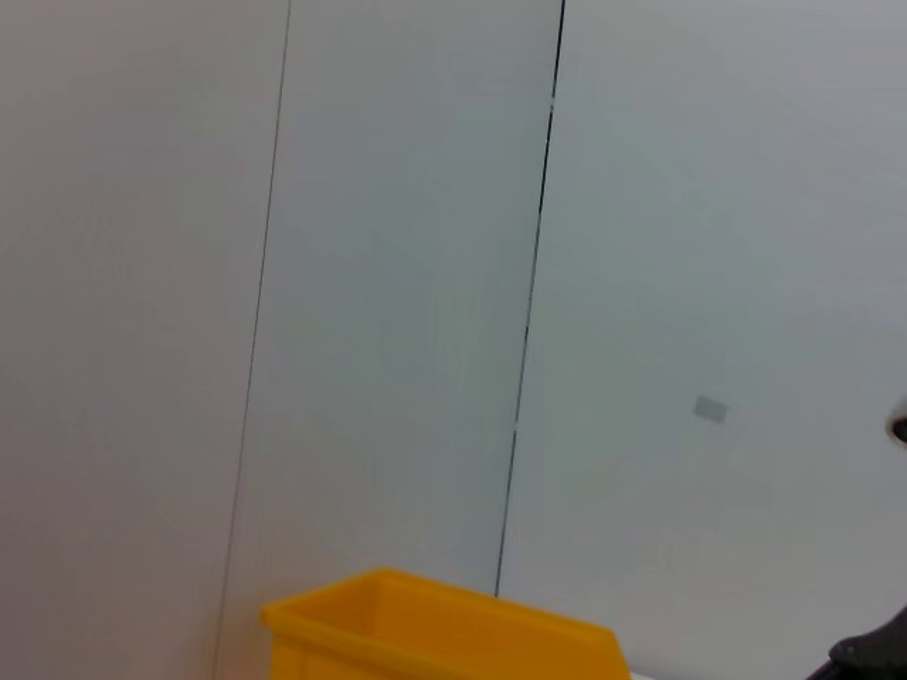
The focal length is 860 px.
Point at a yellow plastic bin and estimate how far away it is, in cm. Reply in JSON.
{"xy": [438, 636], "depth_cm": 61.4}
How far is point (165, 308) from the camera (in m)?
0.516
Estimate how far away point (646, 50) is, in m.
0.867
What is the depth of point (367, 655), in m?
0.498
